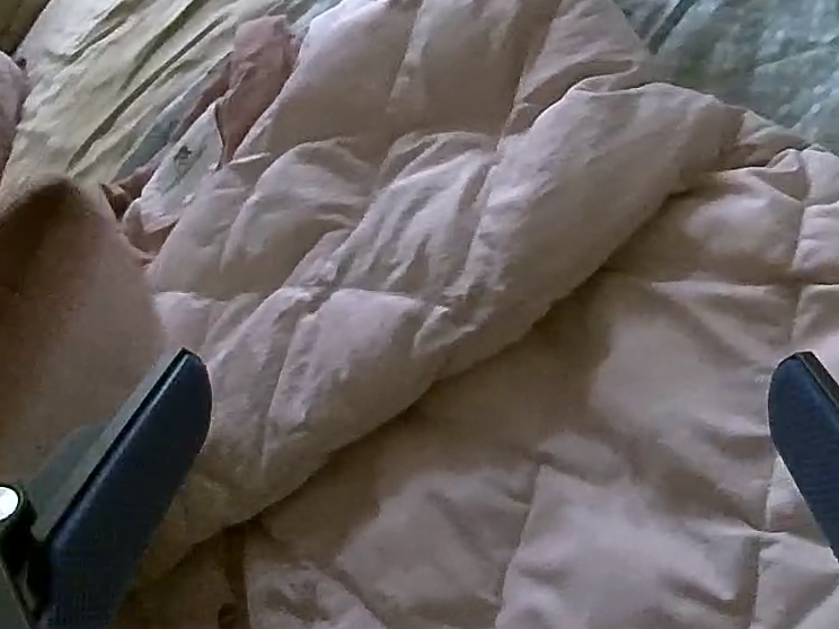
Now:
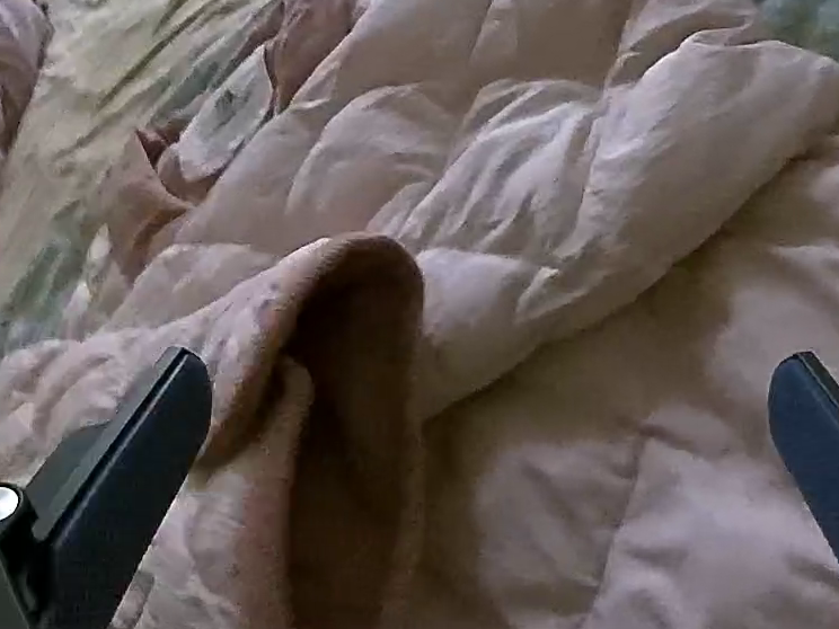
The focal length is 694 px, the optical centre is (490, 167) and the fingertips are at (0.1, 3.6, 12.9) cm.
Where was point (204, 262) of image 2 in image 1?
[157, 309]
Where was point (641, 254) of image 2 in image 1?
[523, 291]
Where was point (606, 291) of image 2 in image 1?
[492, 327]
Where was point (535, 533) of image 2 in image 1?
[440, 554]
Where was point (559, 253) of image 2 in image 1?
[450, 292]
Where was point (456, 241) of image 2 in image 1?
[362, 282]
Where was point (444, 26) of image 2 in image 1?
[364, 82]
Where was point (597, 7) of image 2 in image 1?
[495, 60]
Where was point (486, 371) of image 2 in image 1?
[390, 404]
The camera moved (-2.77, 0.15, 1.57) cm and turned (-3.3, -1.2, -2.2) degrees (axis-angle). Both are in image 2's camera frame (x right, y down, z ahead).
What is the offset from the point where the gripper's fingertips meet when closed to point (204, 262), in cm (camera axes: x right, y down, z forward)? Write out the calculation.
Match in image 1: (157, 309)
Lens distortion: too large to triangulate
Depth by eye: about 30.1 cm
Right of the camera: about -13.3 cm
Down from the camera: about 4.4 cm
Offset = (right, down, depth) - fingertips = (-13.3, 4.4, 30.1) - (0.1, 3.6, 12.9) = (-13.4, 0.8, 17.2) cm
Between the fingers? no
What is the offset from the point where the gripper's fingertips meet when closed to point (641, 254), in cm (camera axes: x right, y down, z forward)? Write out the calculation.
Match in image 1: (523, 291)
Lens distortion: small
Without the rotation = (523, 291) rotated by (3.3, 1.2, 2.2) degrees = (533, 252)
Disparity in x = 533 - 641 = -108 px
Pixels from centre = 533 - 490 = 43 px
Depth = (focal length * move right - pixels from centre * move ahead) / disparity = (694 * (-2.77) - 43 * 1.57) / (-108) = (-1922.38 - 67.51) / (-108) = -1989.89 / (-108) = 18.4 cm
Right of the camera = (x - centre x) * depth / focal length = (641 - 490) * 18.4 / 694 = 4.0 cm
Down from the camera = (y - centre y) * depth / focal length = (254 - 167) * 18.4 / 694 = 2.3 cm
Offset = (right, down, depth) - fingertips = (4.0, 2.3, 18.4) - (0.1, 3.6, 12.9) = (3.9, -1.3, 5.5) cm
Between the fingers? no
